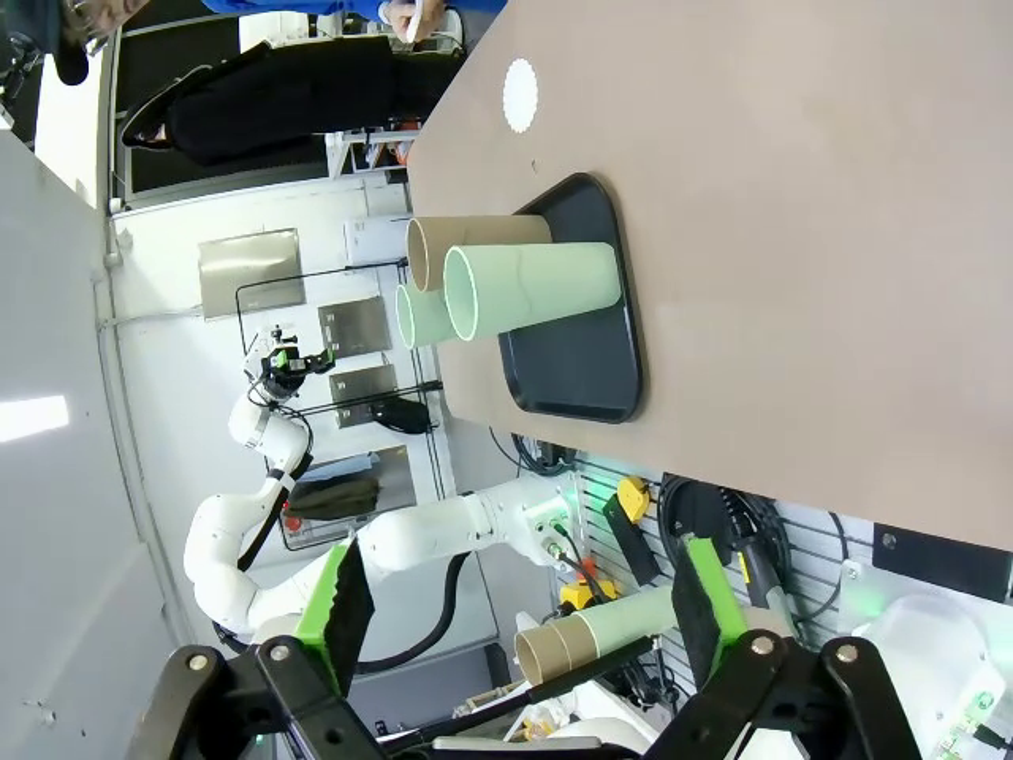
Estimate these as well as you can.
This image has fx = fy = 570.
> I'd like to know the width of the mint green cup seen at x=500, y=288. I need it in inches.
About 3 inches
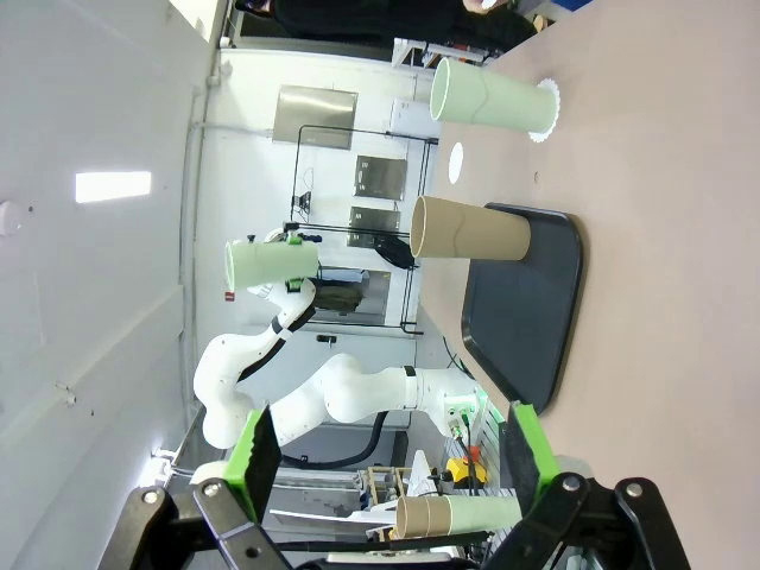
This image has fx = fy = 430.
> I'd like to know the width of the brown-tan cup seen at x=449, y=228. I need it in inches.
About 3 inches
